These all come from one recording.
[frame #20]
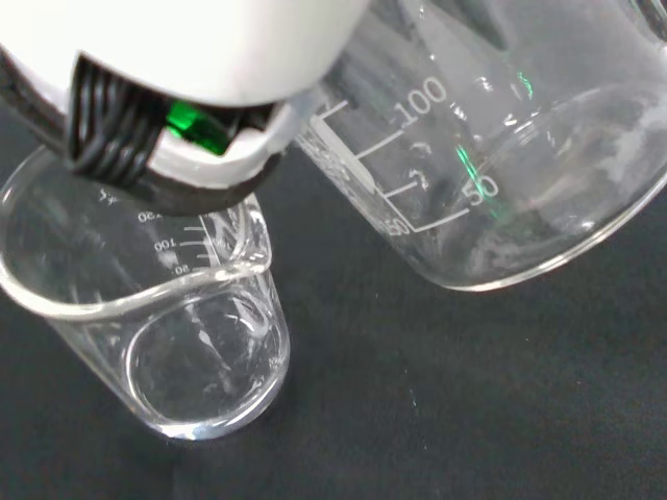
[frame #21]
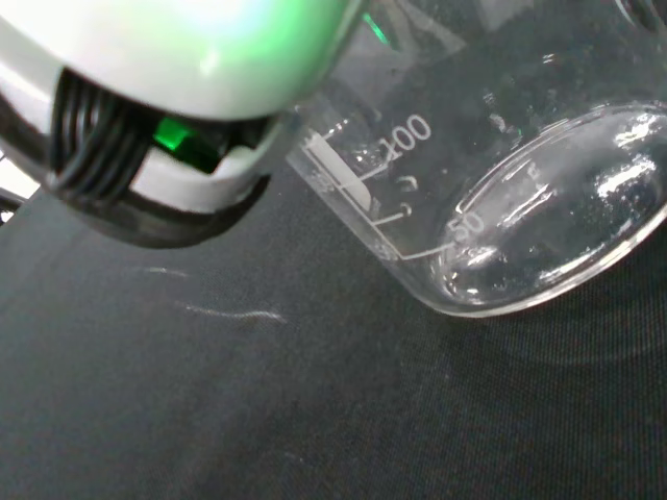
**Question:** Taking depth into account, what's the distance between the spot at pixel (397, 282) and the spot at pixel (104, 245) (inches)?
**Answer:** 9.3 in.

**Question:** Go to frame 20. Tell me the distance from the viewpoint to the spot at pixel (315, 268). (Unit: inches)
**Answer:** 10.7 in.

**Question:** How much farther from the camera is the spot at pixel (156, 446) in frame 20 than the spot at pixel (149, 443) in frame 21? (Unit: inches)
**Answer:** 2.2 in.

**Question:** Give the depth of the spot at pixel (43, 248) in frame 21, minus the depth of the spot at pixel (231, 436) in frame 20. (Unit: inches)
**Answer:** 8.1 in.

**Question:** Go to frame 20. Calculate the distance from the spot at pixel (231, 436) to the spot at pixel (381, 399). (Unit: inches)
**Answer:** 2.2 in.

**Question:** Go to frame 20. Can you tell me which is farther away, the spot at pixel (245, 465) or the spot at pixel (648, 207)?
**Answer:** The spot at pixel (648, 207).

